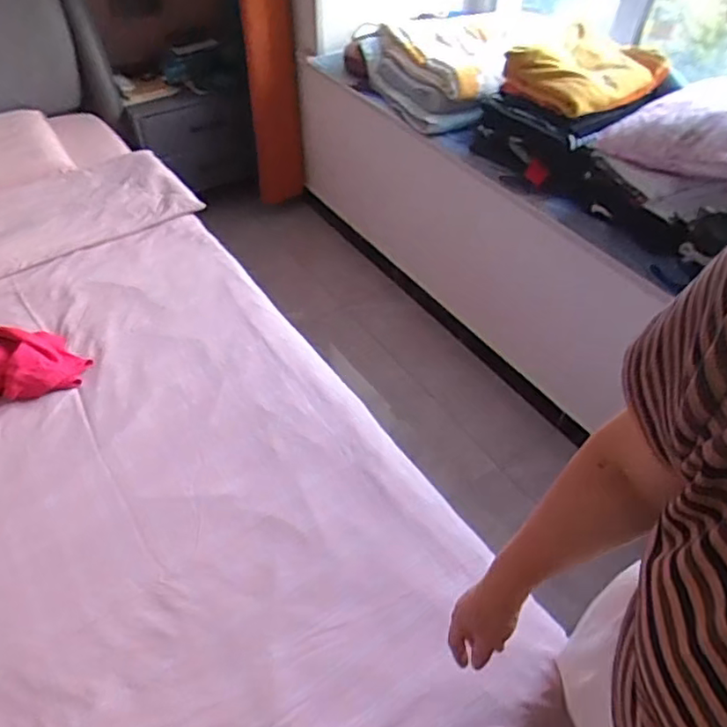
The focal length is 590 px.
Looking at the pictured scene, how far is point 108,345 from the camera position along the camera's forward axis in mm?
1285

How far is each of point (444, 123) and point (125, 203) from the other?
0.883 meters

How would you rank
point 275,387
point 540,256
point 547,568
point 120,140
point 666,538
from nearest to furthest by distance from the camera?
point 666,538 → point 547,568 → point 275,387 → point 540,256 → point 120,140

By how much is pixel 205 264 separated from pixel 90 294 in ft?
0.898

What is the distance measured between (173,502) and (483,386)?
106.8 centimetres

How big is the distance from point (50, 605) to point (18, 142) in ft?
4.908

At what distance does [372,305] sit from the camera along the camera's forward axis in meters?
1.986

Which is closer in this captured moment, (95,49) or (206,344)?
(206,344)

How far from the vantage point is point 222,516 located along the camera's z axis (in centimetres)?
99.4

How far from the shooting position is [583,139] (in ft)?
4.365

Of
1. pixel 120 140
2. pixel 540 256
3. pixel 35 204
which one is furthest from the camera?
pixel 120 140

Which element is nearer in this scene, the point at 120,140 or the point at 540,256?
the point at 540,256

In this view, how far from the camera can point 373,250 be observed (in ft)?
7.162

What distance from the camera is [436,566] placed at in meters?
0.947

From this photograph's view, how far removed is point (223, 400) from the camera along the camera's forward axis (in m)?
1.178

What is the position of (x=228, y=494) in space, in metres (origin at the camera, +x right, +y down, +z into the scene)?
(-0.232, 0.225, 1.019)

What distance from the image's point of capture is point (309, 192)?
2.405 metres

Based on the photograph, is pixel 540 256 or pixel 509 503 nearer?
pixel 540 256

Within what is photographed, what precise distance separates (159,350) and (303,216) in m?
1.281

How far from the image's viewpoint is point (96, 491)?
39.65 inches

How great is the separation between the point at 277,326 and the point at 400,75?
0.867 meters

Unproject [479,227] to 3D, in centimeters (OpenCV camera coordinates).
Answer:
(30.6, -36.0, 156.9)

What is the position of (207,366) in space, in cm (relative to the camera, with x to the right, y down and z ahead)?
(-32.8, 0.6, 124.6)
